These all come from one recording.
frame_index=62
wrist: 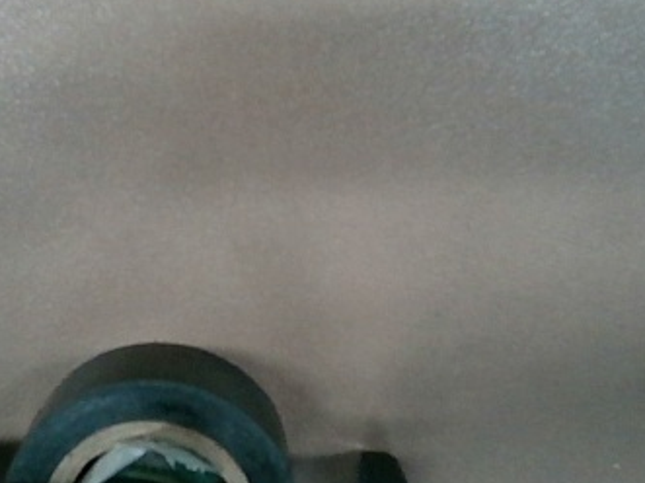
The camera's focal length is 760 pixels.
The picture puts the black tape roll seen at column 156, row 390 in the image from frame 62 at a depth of 122 millimeters.
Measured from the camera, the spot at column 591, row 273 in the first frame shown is 143 millimeters away.
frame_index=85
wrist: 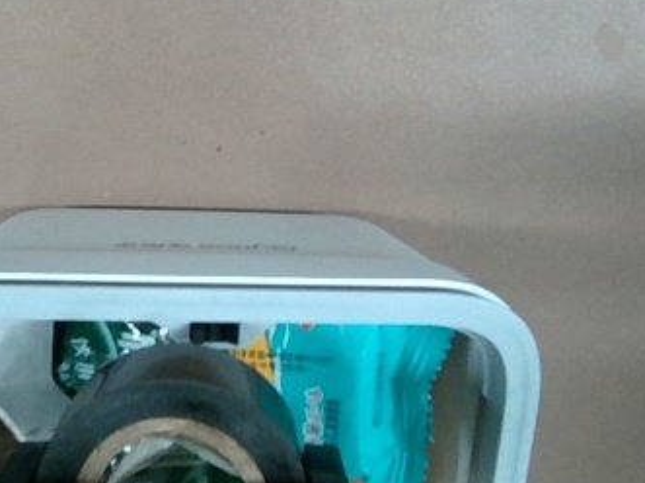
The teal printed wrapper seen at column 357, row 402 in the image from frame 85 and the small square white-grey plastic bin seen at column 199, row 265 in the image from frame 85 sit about 48 millimeters from each other.
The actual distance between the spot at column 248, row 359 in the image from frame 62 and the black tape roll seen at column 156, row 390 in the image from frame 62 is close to 23 millimeters.
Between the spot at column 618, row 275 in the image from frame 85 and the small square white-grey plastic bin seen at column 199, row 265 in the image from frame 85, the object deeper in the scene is the spot at column 618, row 275 in the image from frame 85.
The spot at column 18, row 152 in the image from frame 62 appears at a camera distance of 127 millimeters.
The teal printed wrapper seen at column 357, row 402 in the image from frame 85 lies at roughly 178 millimeters from the camera.
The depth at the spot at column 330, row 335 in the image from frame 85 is 178 millimeters.
